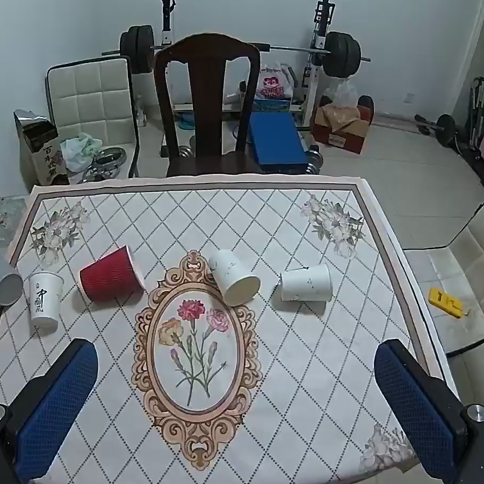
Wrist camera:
Find the depth of the red paper cup.
=> 54.5 centimeters
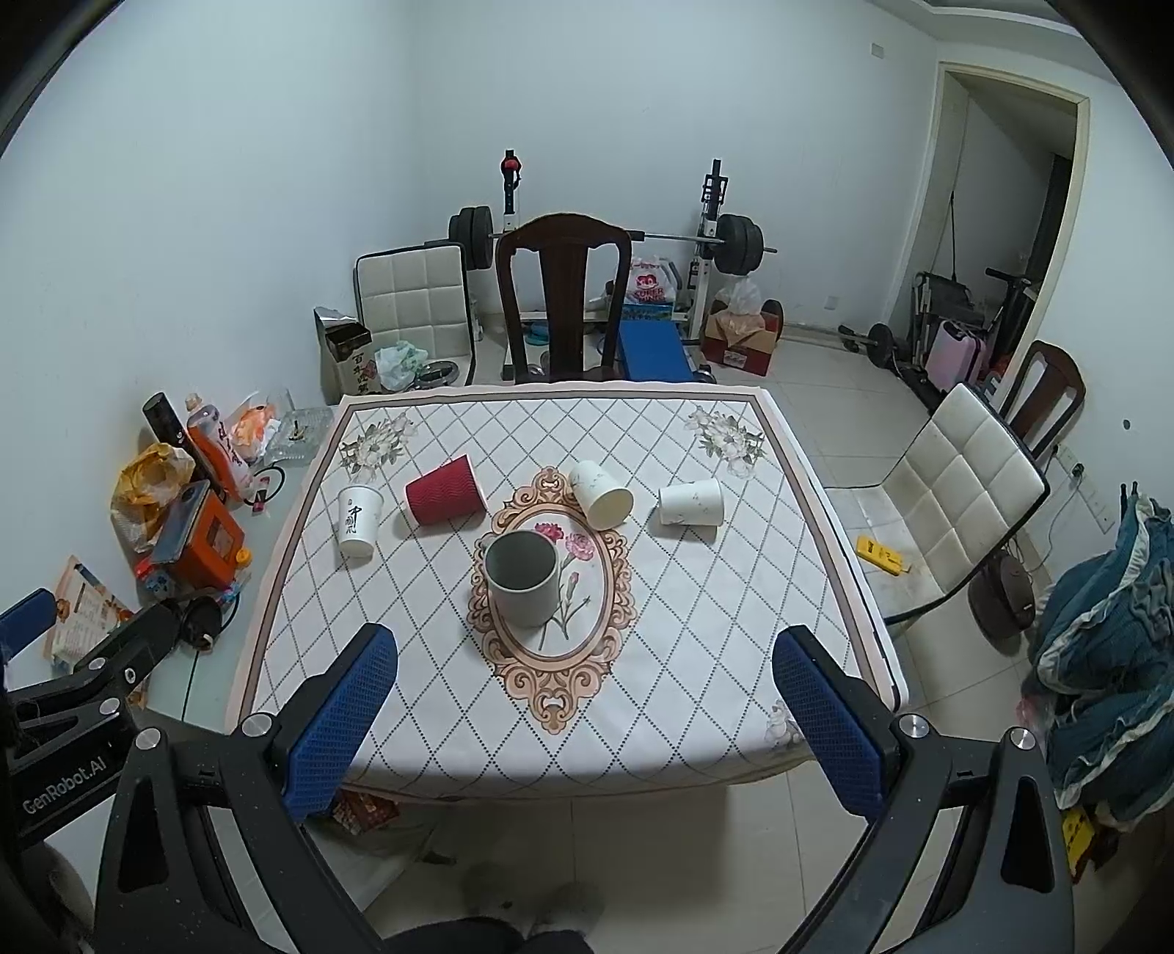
Find the depth of the red paper cup.
=> 60.7 centimeters
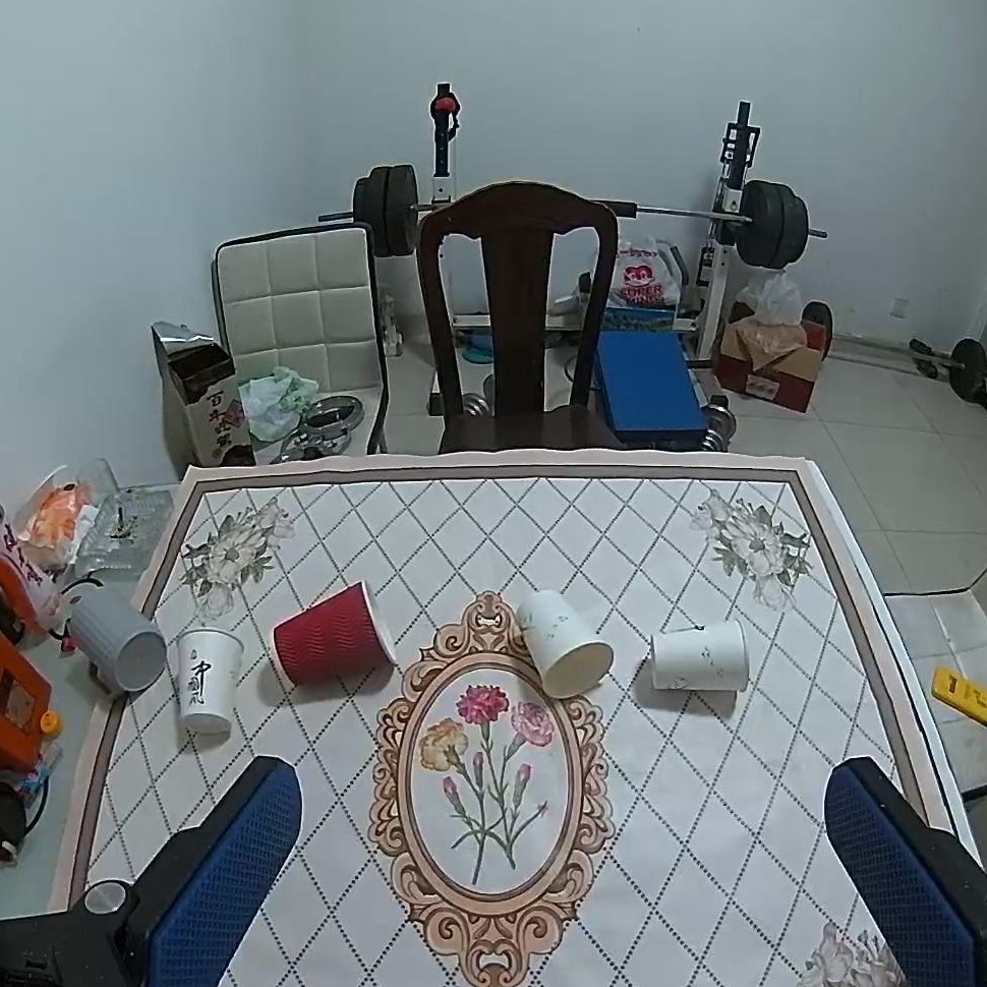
Find the depth of the red paper cup.
=> 55.1 centimeters
